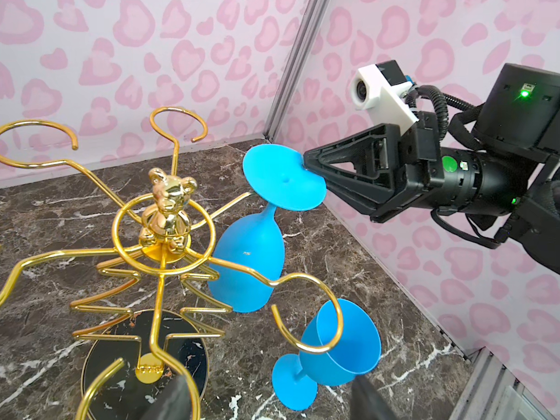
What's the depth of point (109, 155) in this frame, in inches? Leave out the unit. 24.9
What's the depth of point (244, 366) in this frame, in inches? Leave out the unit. 17.9
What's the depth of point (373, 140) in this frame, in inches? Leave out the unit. 11.3
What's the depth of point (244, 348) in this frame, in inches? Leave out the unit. 18.5
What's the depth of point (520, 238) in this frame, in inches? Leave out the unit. 10.2
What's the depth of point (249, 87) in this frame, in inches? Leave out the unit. 30.4
